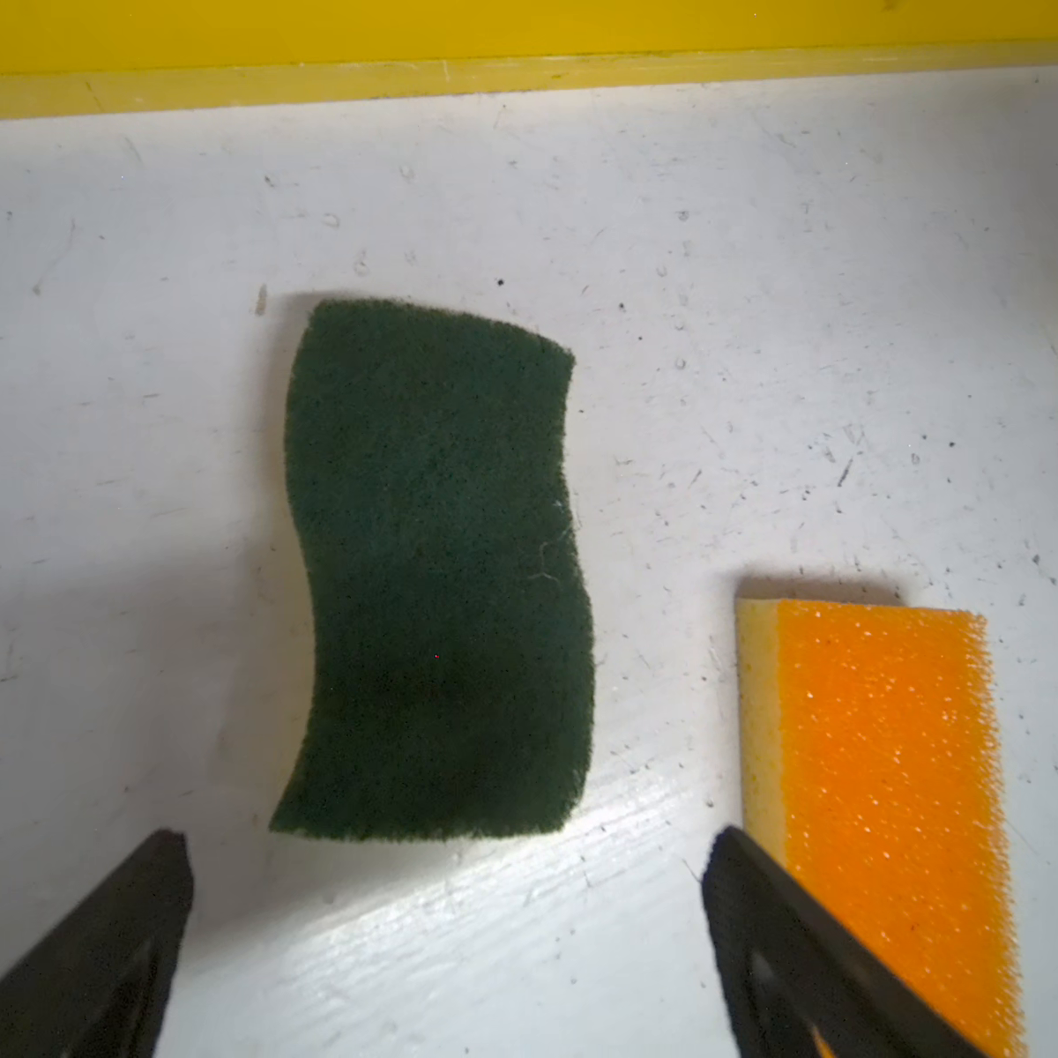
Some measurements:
the green-topped sponge at (449, 733) grasp width = 66mm.
camera-to-green-topped sponge at (449, 733) distance = 132mm.
